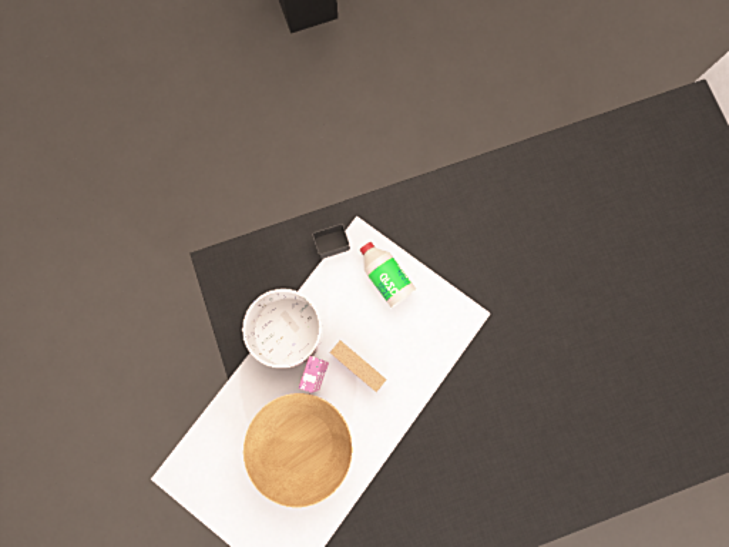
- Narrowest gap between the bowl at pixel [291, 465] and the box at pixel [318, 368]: 0.3 inches
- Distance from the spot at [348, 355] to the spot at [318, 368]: 5.4 inches
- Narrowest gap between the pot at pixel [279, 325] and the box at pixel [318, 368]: 0.3 inches
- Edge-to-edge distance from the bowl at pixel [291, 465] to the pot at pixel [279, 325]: 1.9 inches
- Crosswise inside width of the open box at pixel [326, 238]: 1.8 inches
